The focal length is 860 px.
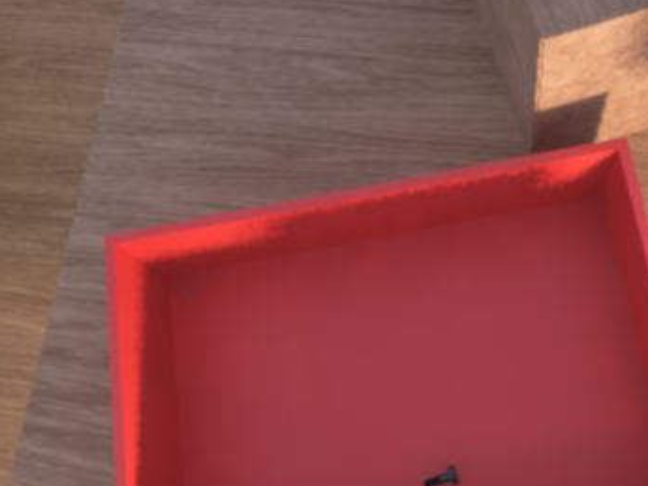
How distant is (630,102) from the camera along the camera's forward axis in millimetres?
991

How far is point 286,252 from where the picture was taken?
1132mm

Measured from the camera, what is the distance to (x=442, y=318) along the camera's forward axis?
1078 millimetres

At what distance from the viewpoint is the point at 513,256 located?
108.0cm

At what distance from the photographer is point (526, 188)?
1.01 m

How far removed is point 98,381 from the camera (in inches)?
45.32

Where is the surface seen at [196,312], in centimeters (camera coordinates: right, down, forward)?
(-16.5, 9.0, 114.6)

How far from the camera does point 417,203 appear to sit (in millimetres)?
1009

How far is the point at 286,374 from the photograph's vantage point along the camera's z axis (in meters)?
1.10

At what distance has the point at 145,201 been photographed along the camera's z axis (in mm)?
1205

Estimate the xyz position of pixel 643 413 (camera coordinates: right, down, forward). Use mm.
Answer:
(375, 201, 1001)

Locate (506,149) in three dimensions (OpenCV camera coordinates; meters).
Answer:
(0.240, -0.124, 1.121)
